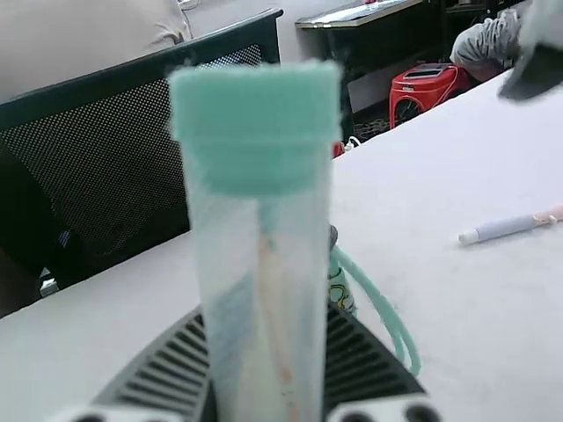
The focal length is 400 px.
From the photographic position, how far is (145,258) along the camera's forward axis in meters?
0.502

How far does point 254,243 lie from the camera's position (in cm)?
7.3

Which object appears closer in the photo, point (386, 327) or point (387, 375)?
point (387, 375)

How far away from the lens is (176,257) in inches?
18.93

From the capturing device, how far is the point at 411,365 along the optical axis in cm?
26.5

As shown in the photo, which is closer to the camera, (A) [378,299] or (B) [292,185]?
(B) [292,185]

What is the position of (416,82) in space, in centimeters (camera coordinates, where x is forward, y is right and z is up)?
(194.0, 65.1, 62.6)

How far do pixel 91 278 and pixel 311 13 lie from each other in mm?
2219

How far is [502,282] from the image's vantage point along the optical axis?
30.1cm

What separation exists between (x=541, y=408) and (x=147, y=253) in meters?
0.436

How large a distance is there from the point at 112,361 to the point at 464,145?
0.458 metres

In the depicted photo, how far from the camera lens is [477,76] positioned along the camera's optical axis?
74.90 inches

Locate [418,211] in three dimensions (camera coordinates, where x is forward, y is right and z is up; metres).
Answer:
(0.409, 0.139, -0.001)

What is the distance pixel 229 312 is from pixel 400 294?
0.880 ft

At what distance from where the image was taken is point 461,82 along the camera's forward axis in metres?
1.909

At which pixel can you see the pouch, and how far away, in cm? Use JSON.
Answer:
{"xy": [256, 221], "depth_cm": 7.2}

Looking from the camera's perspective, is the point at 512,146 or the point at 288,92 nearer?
the point at 288,92

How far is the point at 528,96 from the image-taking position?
0.681 ft
